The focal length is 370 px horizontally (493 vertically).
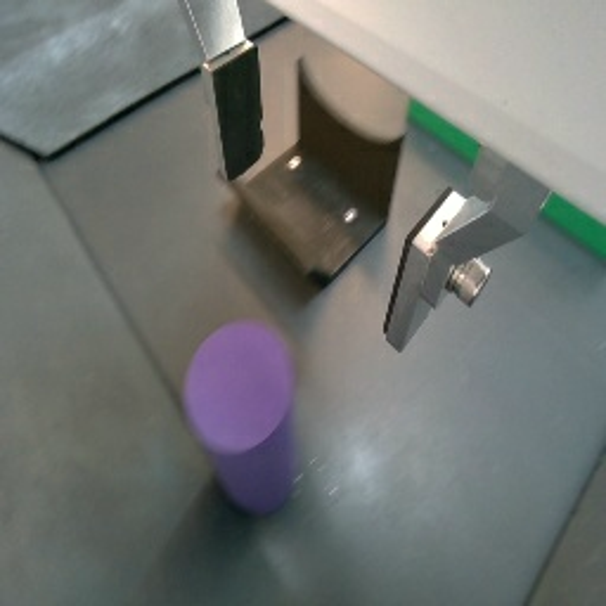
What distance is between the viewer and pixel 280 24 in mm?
513

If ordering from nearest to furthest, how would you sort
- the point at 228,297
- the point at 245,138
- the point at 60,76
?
the point at 245,138 → the point at 228,297 → the point at 60,76

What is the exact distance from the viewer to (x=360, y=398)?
0.28 metres

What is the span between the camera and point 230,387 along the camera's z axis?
0.17 metres

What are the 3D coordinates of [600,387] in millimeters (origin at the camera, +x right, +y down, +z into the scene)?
(228, 48, 275)

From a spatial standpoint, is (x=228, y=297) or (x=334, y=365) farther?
(x=228, y=297)

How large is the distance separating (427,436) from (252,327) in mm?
152

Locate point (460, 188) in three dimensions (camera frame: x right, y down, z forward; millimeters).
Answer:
(165, -86, 369)

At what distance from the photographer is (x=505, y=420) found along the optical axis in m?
0.27

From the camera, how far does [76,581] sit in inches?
6.29

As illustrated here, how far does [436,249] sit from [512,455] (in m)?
0.21

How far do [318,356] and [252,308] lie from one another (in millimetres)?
64

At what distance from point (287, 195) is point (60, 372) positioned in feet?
0.72

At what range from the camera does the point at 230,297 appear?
0.32 m

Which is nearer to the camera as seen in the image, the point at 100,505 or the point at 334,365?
the point at 100,505

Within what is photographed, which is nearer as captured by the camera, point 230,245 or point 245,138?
point 245,138

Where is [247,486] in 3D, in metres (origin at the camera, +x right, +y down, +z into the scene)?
(-0.026, 0.072, 0.193)

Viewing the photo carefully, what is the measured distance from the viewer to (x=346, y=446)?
261mm

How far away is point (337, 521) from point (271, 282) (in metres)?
0.15

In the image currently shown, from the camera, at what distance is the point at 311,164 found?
37.7 cm

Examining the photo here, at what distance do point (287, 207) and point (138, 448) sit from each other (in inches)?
8.12

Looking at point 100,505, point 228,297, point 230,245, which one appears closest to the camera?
point 100,505

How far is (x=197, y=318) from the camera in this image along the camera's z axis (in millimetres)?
309
